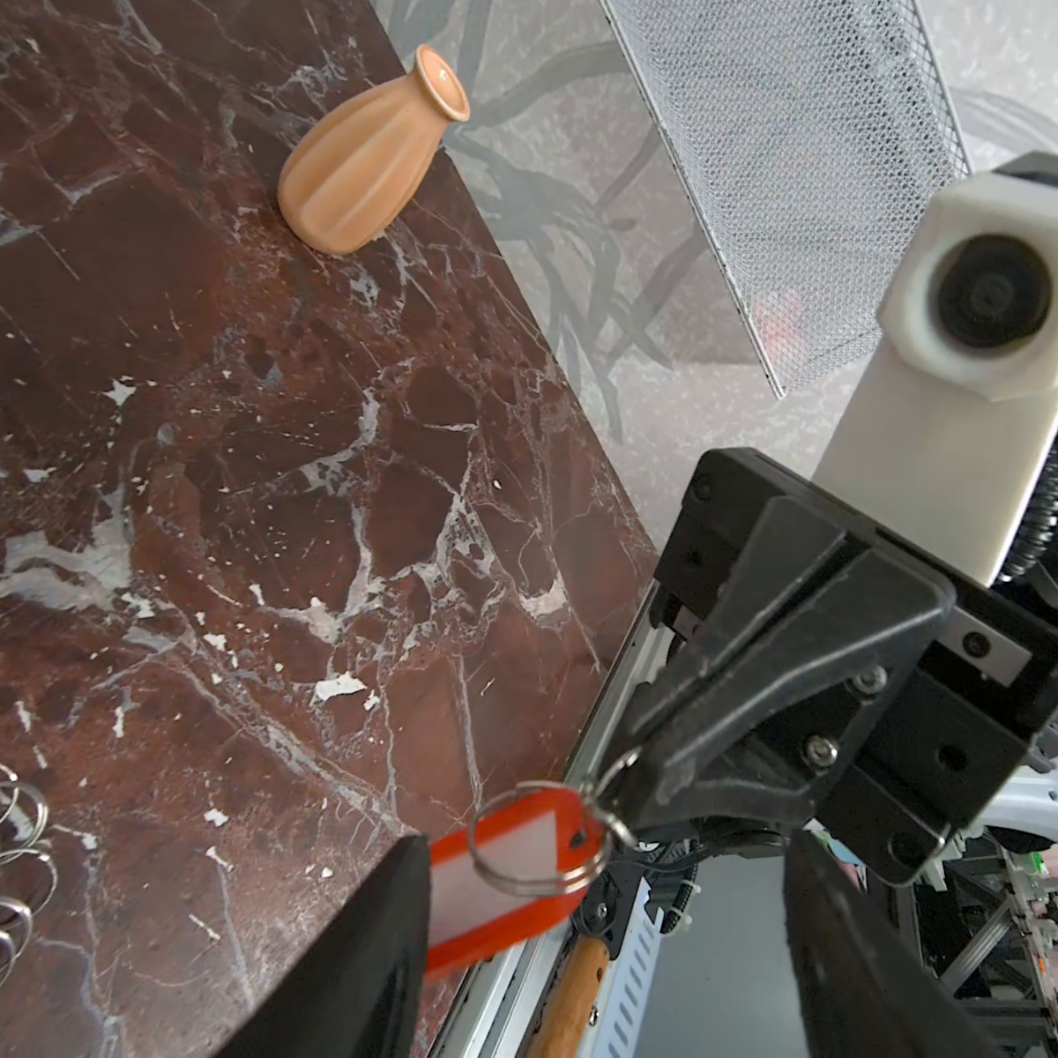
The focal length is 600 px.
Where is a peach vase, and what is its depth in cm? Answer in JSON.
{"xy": [358, 163], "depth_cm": 34.0}
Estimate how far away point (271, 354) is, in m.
0.33
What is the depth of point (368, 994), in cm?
7.1
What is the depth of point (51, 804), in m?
0.20
